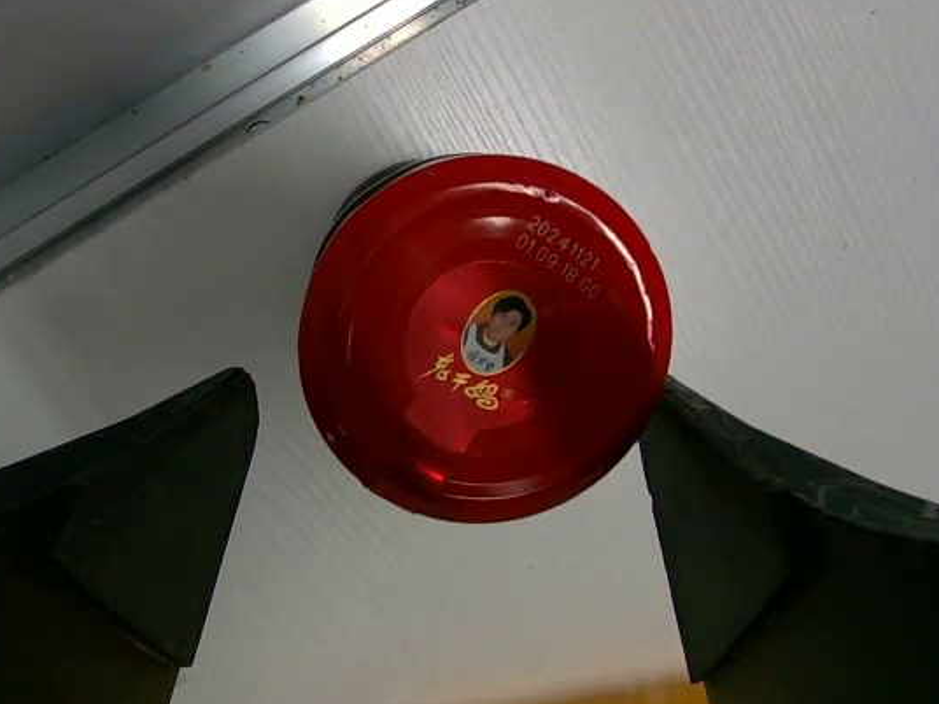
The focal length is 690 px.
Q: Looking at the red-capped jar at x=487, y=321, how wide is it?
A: 67 mm
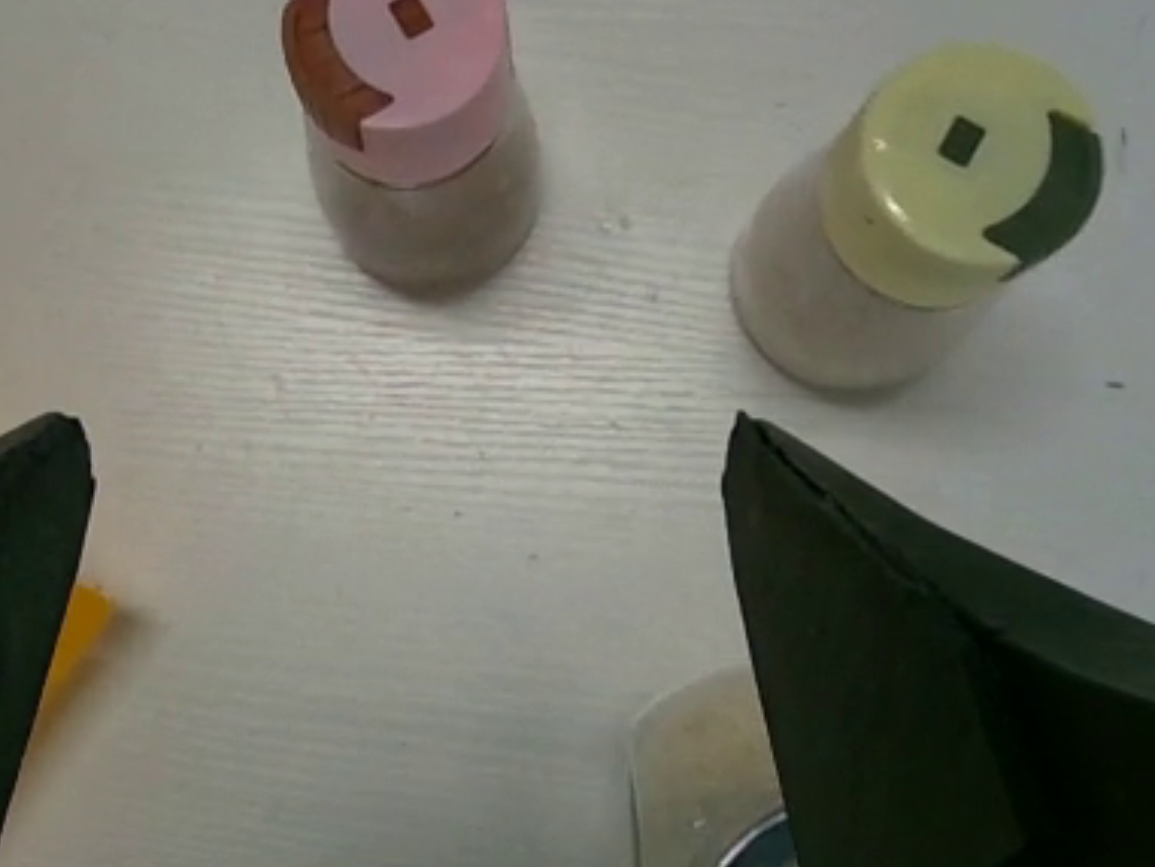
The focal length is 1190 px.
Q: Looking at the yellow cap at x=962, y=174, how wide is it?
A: 55 mm
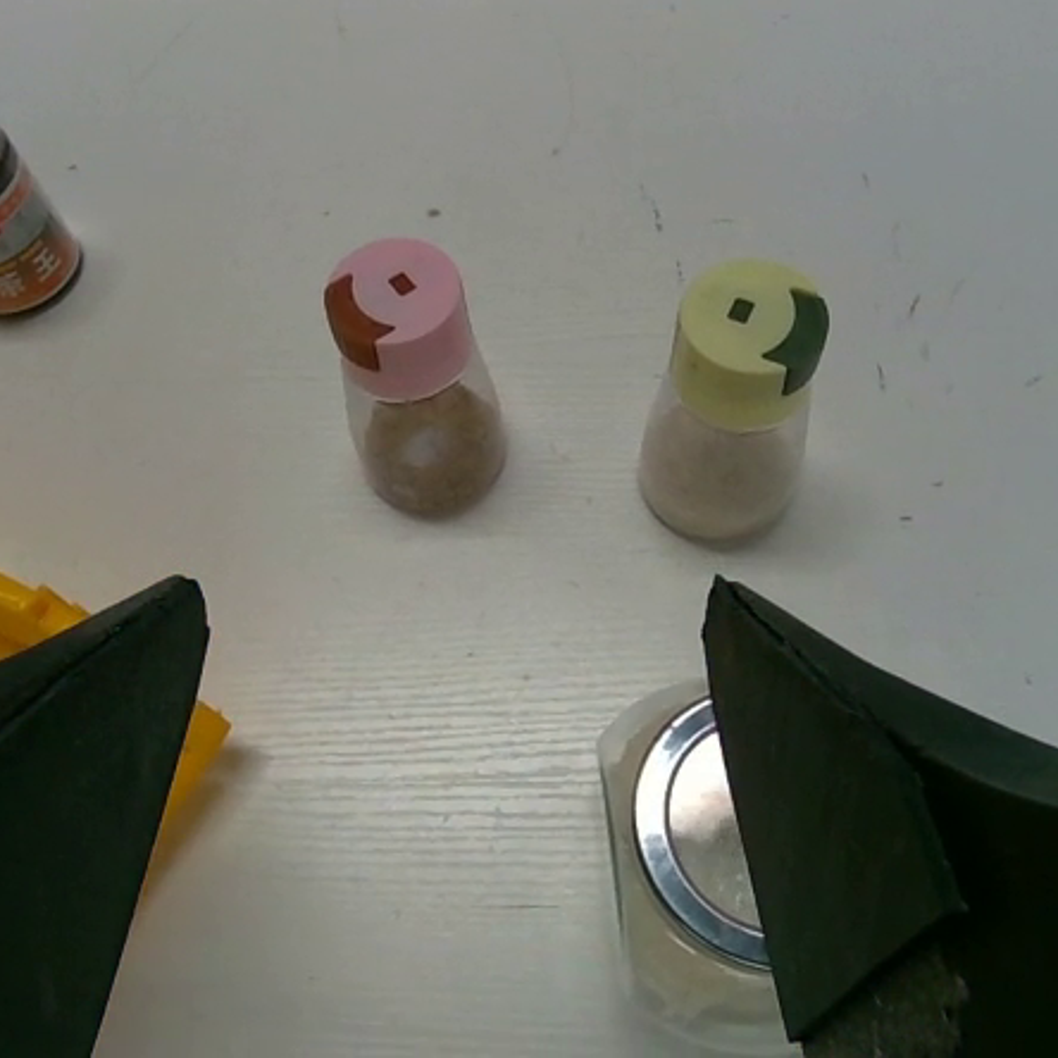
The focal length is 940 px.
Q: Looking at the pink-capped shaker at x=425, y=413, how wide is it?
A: 51 mm
